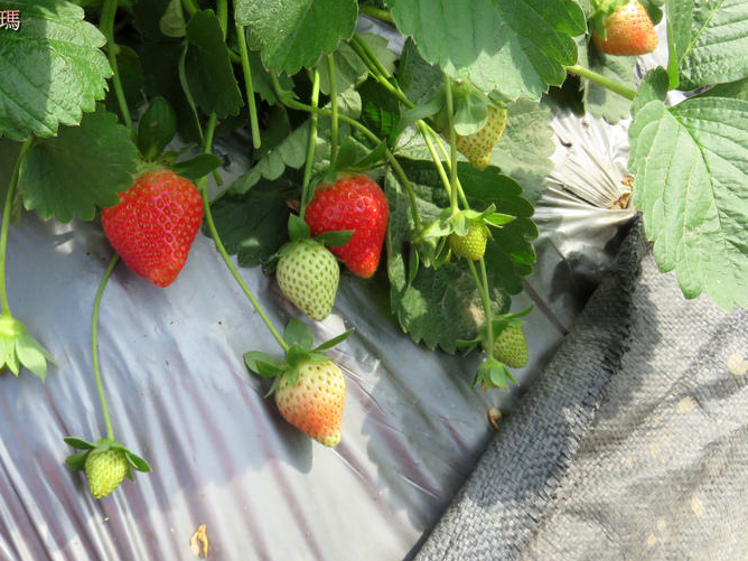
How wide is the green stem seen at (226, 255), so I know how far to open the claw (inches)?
Roughly 0.1 inches.
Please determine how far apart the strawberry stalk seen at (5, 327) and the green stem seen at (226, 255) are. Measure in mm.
My estimate is 80 millimeters.
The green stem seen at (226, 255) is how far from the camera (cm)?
About 37.0 centimeters from the camera.
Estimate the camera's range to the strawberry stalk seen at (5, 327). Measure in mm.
348 millimeters or so.
